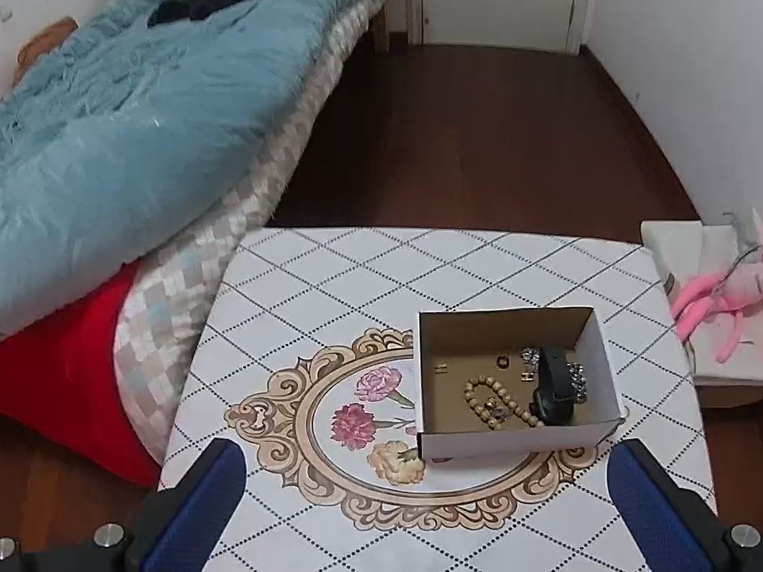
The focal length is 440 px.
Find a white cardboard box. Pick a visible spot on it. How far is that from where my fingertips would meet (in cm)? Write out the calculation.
Where the fingertips would meet: at (423, 427), depth ≈ 13.1 cm
White cardboard box: at (465, 341), depth ≈ 42.7 cm
Ahead = object depth - fingertip depth = 42.7 - 13.1 = 29.6 cm
Right of the fingertips ≈ 4.0 cm
Down from the fingertips ≈ -0.7 cm
Total distance = sqrt(ahead^2 + right^2 + down^2) = sqrt(29.6^2 + 4.0^2 + (-0.7)^2) = 29.9 cm
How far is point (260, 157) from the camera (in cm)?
64.4
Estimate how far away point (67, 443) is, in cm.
54.3
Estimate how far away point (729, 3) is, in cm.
73.3
